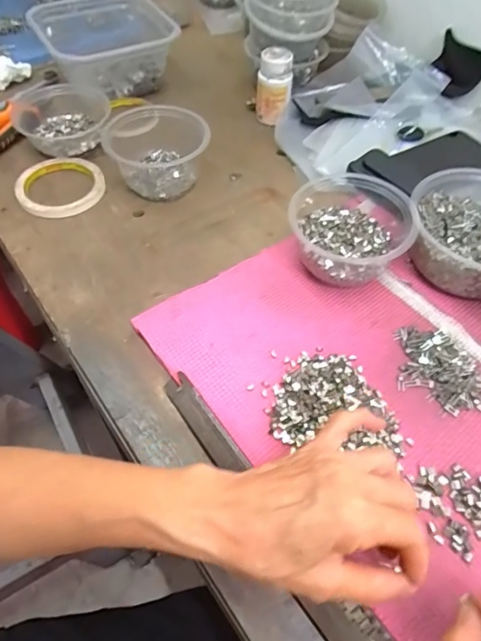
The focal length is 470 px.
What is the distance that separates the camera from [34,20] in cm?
61.9

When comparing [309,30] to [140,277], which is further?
[309,30]

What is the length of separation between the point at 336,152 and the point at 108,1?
1.292 ft

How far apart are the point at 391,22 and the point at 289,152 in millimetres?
249

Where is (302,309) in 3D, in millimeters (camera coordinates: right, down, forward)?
(58, -10, 436)

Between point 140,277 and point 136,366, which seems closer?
point 136,366

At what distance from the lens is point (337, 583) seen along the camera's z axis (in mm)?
254

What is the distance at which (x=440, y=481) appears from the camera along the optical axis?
0.34 m

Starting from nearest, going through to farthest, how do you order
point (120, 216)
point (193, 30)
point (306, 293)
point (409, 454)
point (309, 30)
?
point (409, 454) < point (306, 293) < point (120, 216) < point (309, 30) < point (193, 30)

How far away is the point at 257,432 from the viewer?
1.197ft

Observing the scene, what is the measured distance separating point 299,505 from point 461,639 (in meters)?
0.11

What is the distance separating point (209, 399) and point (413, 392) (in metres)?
0.17

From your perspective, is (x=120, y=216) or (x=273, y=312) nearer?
(x=273, y=312)

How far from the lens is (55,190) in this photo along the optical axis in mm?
529

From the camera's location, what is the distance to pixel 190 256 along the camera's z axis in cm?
48.6

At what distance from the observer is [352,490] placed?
0.25 meters

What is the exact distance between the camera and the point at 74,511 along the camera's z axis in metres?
0.27

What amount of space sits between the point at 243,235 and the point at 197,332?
142 millimetres

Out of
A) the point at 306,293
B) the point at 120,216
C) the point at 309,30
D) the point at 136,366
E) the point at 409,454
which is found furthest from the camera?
the point at 309,30

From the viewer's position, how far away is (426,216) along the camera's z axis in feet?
1.44

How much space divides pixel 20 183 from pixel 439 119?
1.733 ft

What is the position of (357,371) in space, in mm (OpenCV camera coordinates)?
(100, 43, 397)

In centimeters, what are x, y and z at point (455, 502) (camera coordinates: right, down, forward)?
(15.4, 13.1, 33.5)
